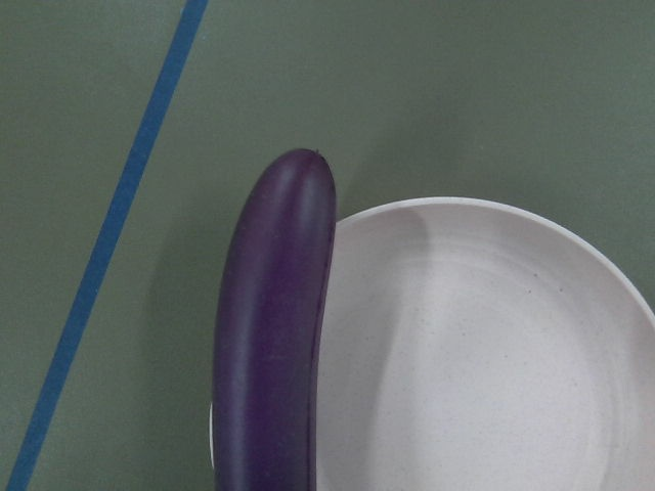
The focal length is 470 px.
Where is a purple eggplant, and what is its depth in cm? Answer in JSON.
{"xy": [276, 271], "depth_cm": 16.4}
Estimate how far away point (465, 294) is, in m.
0.222
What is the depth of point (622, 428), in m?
0.210
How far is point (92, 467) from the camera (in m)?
0.241
